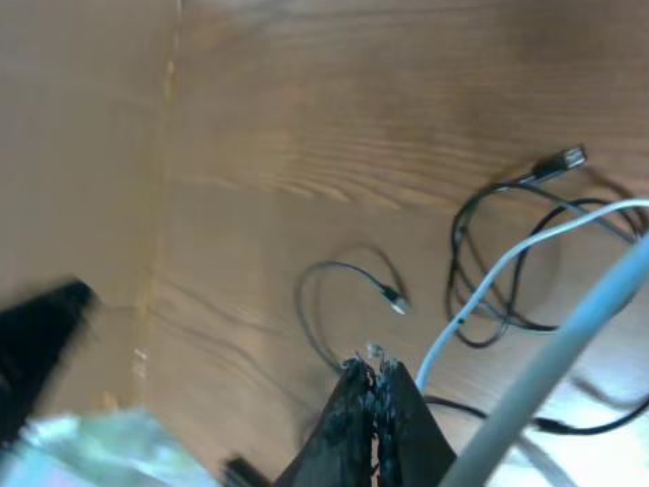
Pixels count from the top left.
range to the spot at [218, 283]:
27.9 inches
est. distance the spot at [611, 423] to the spot at [218, 283]:
21.7 inches
3D dist the spot at [465, 393] to the spot at [338, 213]:
9.5 inches
distance camera to the spot at [608, 40]:
12.4 inches
line length the spot at [608, 40] to the spot at [404, 33]:
8.1 inches
the spot at [158, 54]/the spot at [404, 33] farther from lens:
The spot at [158, 54]
shallower of the spot at [465, 393] and the spot at [338, 213]:
The spot at [465, 393]
the spot at [611, 423] depth value:
12.0 inches
